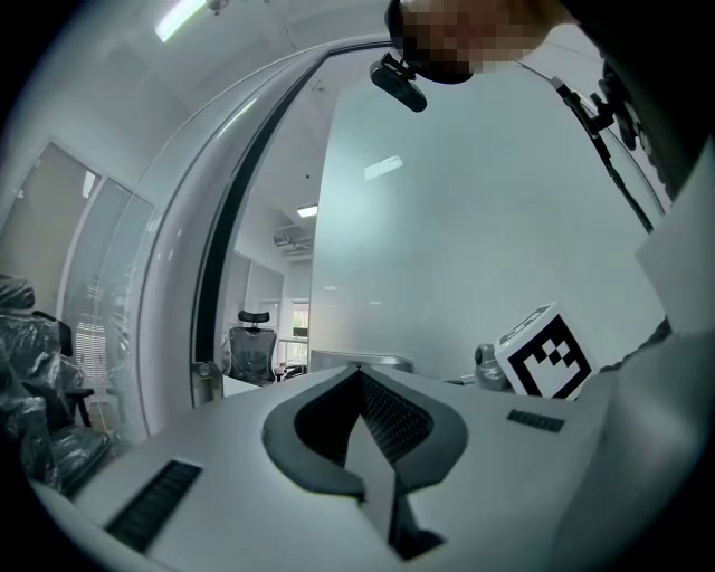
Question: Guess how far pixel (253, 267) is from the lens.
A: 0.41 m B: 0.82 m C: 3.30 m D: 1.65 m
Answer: C

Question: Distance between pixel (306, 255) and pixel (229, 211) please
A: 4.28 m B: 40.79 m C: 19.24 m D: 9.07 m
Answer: A

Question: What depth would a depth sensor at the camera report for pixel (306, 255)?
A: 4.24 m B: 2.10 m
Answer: A

